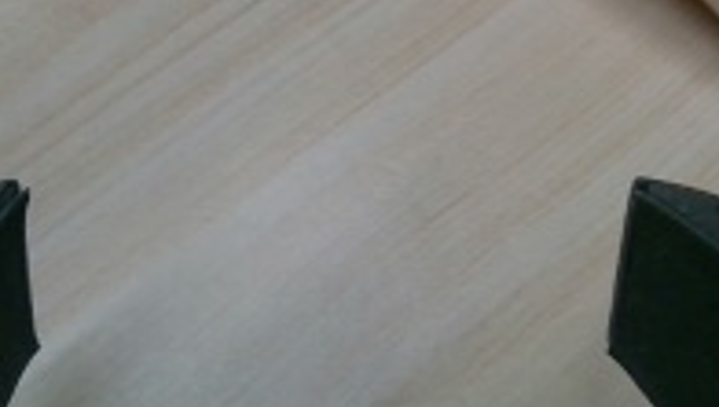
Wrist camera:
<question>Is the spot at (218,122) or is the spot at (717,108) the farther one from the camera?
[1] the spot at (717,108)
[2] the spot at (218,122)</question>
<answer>[1] the spot at (717,108)</answer>
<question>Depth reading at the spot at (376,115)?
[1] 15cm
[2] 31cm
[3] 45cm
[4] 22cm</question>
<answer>[1] 15cm</answer>
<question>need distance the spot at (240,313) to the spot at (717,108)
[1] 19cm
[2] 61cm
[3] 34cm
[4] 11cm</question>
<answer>[4] 11cm</answer>
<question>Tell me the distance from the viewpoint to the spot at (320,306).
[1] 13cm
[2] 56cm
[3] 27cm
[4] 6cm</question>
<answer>[1] 13cm</answer>
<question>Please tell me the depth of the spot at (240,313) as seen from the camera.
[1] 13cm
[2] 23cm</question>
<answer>[1] 13cm</answer>
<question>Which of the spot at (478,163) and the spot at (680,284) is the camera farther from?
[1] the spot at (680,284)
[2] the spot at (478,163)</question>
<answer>[2] the spot at (478,163)</answer>
